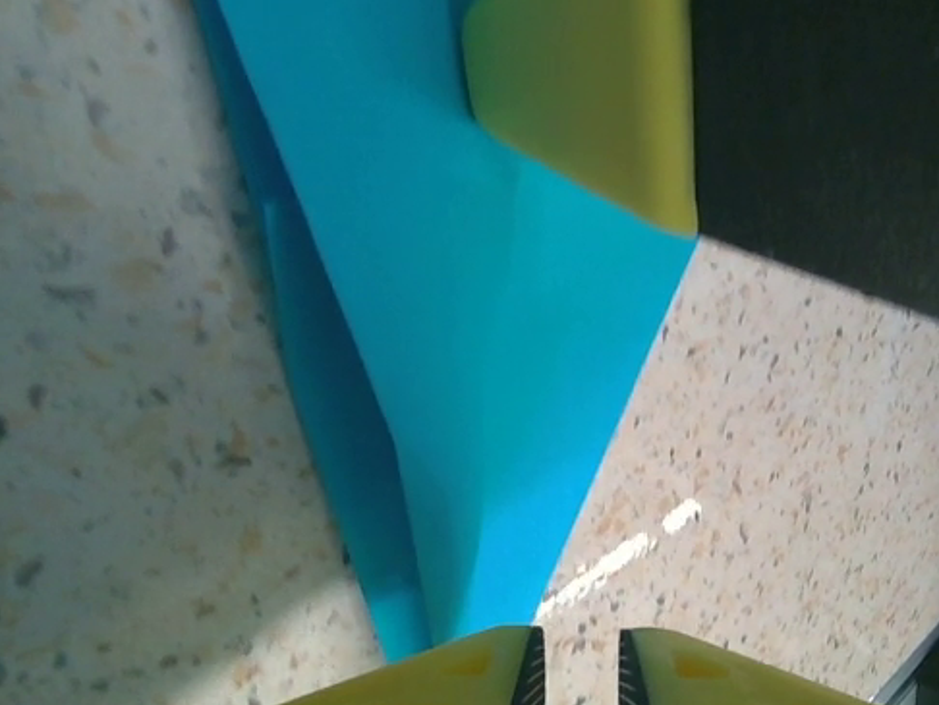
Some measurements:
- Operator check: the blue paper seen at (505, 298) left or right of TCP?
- I'm going with left.
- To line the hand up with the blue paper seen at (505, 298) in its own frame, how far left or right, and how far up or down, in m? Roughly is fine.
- The gripper should go 0.01 meters to the left and 0.03 meters up.
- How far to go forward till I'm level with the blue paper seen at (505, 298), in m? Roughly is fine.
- About 0.04 meters, forward only.
